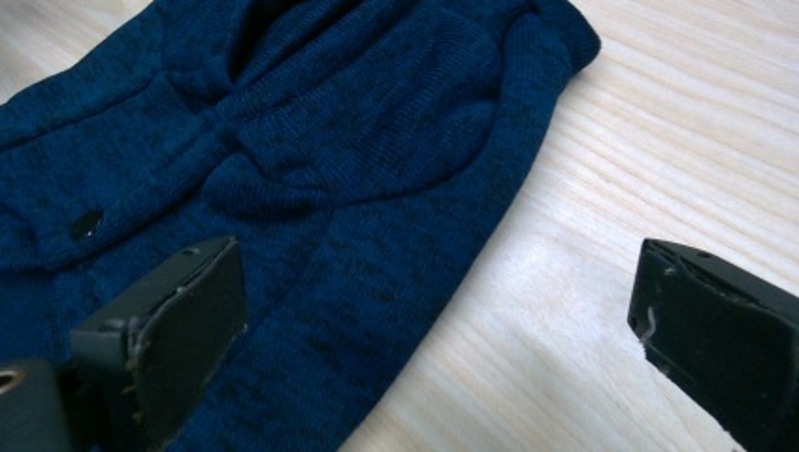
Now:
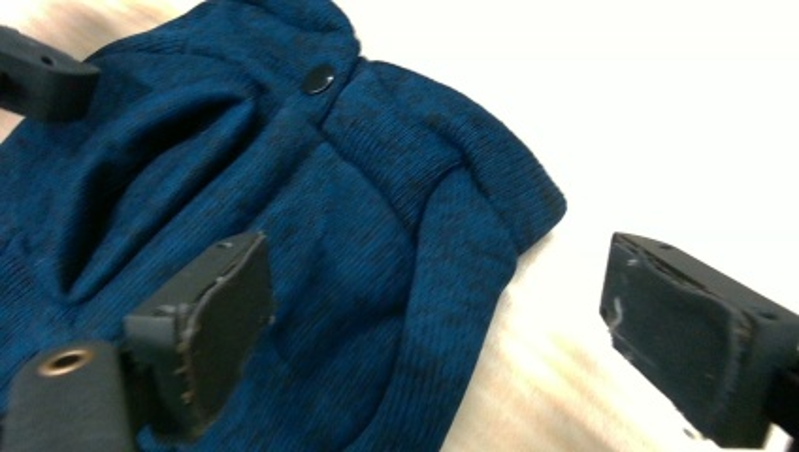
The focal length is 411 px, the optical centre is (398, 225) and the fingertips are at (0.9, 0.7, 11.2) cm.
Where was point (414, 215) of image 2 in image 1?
[500, 34]
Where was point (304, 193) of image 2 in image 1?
[418, 21]
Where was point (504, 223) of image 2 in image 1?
[563, 41]
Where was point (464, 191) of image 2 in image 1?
[535, 21]
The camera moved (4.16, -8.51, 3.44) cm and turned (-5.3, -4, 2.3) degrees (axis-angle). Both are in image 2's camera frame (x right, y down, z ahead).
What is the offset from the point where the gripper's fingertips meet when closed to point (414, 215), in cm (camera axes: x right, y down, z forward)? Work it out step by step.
Match in image 1: (500, 34)
Lens distortion: small
With the camera's turn undone = (500, 34) rotated by (5.3, 4, -2.3) degrees = (528, -24)
Parallax in y = -24 - 215 = -239 px
Pixels from centre = -24 - 225 = -249 px
Depth = (focal length · move down - pixels from centre · move ahead) / parallax = (411 · (-8.51) - (-249) · 3.44) / (-239) = (-3497.61 - (-856.56)) / (-239) = -2641.05 / (-239) = 11.1 cm
Right of the camera = (x - centre x) · depth / focal length = (414 - 398) · 11.1 / 411 = 0.4 cm
Down from the camera = (y - centre y) · depth / focal length = (215 - 225) · 11.1 / 411 = -0.3 cm
Offset = (right, down, depth) - fingertips = (0.4, -0.3, 11.1) - (0.9, 0.7, 11.2) = (-0.5, -1.0, -0.1) cm
Between the fingers? yes
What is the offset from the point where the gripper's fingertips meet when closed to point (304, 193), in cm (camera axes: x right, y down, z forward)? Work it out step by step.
Match in image 1: (418, 21)
Lens distortion: small
With the camera's turn undone = (418, 21) rotated by (5.3, 4, -2.3) degrees = (439, -31)
Parallax in y = -31 - 193 = -224 px
Pixels from centre = -31 - 225 = -256 px
Depth = (focal length · move down - pixels from centre · move ahead) / parallax = (411 · (-8.51) - (-256) · 3.44) / (-224) = (-3497.61 - (-880.64)) / (-224) = -2616.97 / (-224) = 11.7 cm
Right of the camera = (x - centre x) · depth / focal length = (304 - 398) · 11.7 / 411 = -2.7 cm
Down from the camera = (y - centre y) · depth / focal length = (193 - 225) · 11.7 / 411 = -0.9 cm
Offset = (right, down, depth) - fingertips = (-2.7, -0.9, 11.7) - (0.9, 0.7, 11.2) = (-3.6, -1.6, 0.5) cm
Between the fingers? maybe
